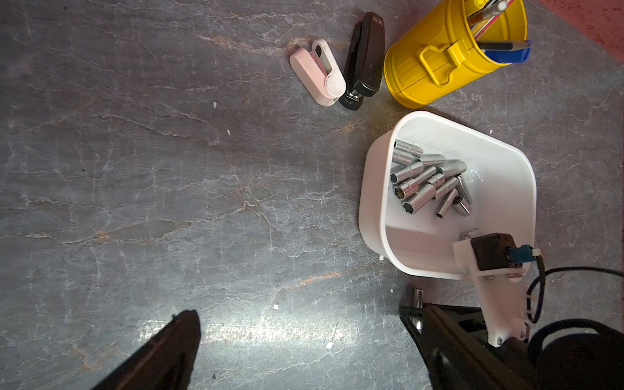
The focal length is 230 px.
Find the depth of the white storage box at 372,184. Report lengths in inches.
Approx. 10.1 inches.
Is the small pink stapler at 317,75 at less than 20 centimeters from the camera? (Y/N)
N.
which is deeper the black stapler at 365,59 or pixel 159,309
The black stapler at 365,59.
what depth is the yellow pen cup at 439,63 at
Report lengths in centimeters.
Approx. 24.8 centimeters.
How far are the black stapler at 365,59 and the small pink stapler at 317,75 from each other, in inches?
Approx. 2.2 inches.
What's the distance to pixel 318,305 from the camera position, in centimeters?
Approx. 27.0 centimeters.
